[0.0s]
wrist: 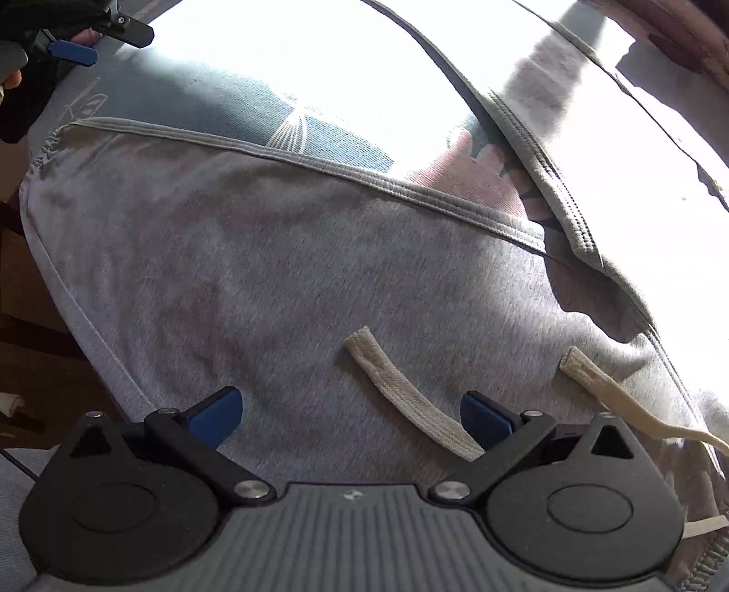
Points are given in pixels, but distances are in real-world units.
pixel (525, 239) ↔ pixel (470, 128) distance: 4.3 inches.
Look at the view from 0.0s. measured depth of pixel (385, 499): 2.2 inches.
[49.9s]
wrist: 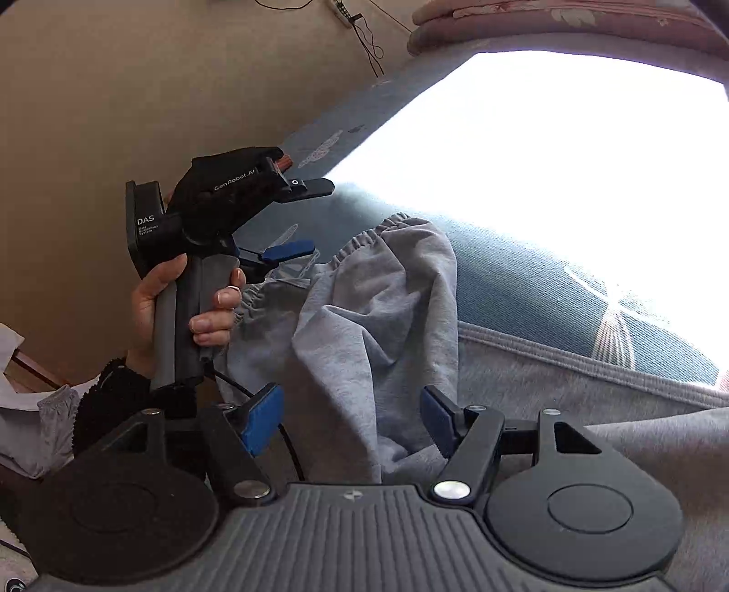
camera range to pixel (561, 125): 12.2 inches.
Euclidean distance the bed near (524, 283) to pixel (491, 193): 4.9 inches.
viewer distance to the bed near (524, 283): 9.1 inches.
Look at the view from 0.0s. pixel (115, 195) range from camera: 10.1 inches.
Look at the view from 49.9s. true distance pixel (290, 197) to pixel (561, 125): 13.3 inches.
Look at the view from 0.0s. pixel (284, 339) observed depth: 8.3 inches.
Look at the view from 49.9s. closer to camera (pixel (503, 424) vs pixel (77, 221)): Pixel (503, 424).
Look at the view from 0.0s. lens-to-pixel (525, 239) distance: 8.3 inches.
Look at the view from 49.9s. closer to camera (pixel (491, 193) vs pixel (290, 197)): Pixel (290, 197).
